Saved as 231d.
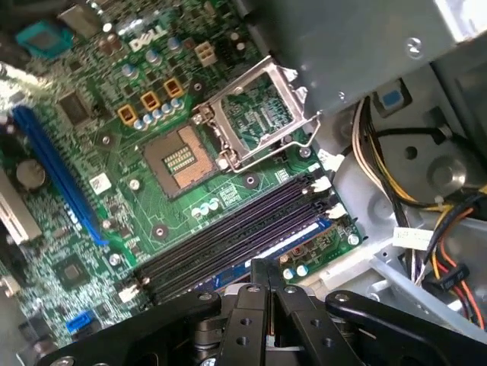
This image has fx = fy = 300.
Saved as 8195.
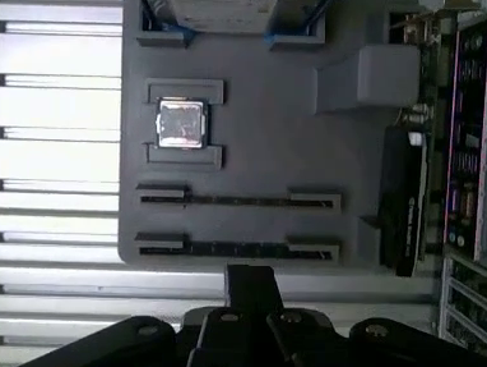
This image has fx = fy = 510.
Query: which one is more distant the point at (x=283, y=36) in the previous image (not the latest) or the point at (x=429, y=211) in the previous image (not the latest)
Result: The point at (x=429, y=211) in the previous image (not the latest) is more distant.
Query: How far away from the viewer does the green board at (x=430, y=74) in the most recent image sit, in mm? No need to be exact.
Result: Its depth is about 303 mm.
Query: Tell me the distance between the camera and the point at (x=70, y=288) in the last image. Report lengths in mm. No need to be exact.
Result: About 381 mm from the camera.
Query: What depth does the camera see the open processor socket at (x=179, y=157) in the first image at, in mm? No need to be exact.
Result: Roughly 213 mm from the viewpoint.
